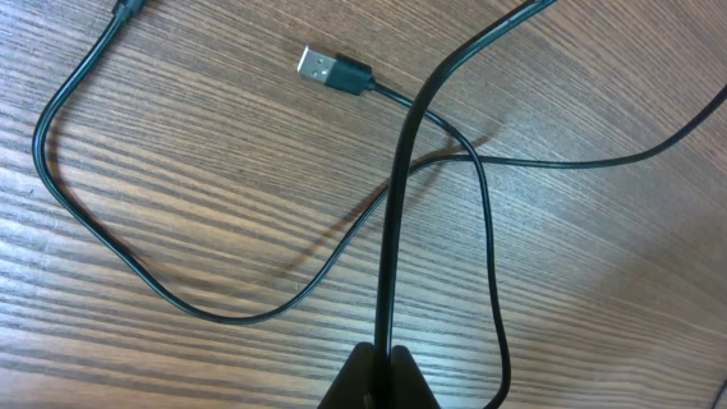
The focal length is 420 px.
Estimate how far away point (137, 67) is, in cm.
15.2
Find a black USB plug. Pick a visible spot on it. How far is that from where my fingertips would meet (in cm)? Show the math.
Where the fingertips would meet: at (381, 365), depth: about 9.5 cm
Black USB plug: at (337, 70), depth: about 17.3 cm
Ahead = object depth - fingertip depth = 17.3 - 9.5 = 7.8 cm
Right of the fingertips: about -1.9 cm
Down from the fingertips: about -9.5 cm
Distance = sqrt(ahead^2 + right^2 + down^2) = sqrt(7.8^2 + (-1.9)^2 + (-9.5)^2) = 12.4 cm
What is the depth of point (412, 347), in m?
0.256
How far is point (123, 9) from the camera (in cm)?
14.2
